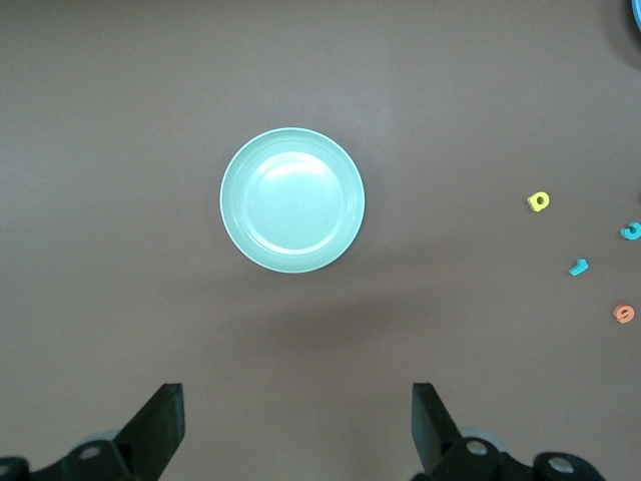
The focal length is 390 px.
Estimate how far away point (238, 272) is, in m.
0.57
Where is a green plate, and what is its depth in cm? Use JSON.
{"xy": [292, 194], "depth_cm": 54.6}
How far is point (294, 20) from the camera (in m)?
0.52
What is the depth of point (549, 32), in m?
0.52
